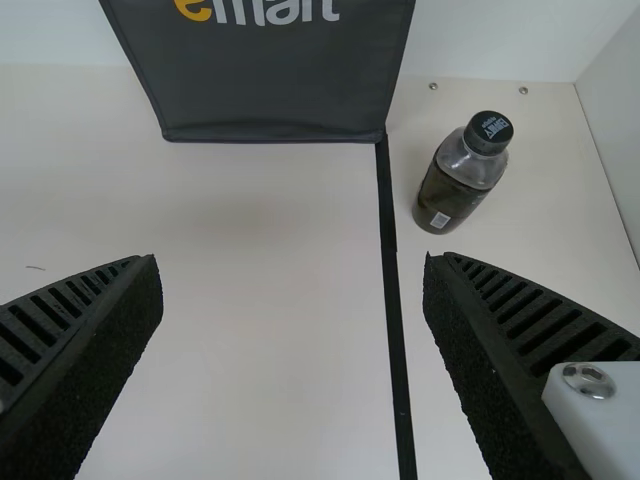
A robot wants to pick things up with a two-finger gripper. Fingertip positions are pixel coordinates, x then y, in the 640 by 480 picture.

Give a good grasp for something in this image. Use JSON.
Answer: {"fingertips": [[437, 136], [521, 157]]}

